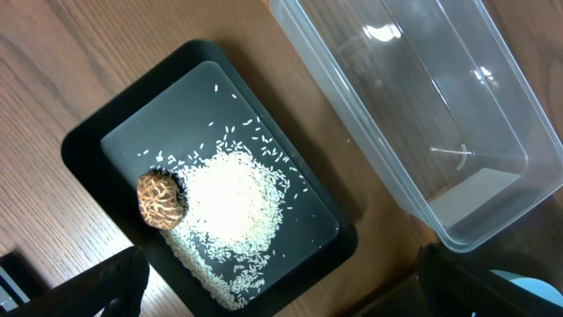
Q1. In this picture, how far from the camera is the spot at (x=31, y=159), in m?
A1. 0.309 m.

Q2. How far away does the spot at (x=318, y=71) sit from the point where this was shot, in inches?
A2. 11.4 in.

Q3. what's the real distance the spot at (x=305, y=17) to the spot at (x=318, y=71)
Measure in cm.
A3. 6.4 cm.

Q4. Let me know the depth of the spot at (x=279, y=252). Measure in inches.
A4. 13.1 in.

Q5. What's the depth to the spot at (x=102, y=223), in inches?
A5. 12.5 in.

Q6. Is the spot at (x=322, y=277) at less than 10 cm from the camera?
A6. No.

